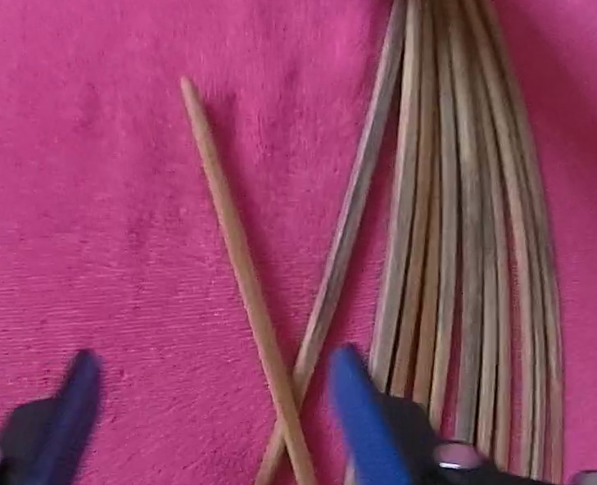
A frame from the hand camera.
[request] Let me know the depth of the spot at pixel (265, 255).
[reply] Depth: 15.1 cm.
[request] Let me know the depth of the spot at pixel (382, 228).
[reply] Depth: 16.4 cm.
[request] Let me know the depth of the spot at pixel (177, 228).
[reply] Depth: 14.4 cm.
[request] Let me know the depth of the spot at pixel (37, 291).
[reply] Depth: 13.0 cm.
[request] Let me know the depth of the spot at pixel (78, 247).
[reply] Depth: 13.4 cm.
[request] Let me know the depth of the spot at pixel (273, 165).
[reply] Depth: 15.4 cm.
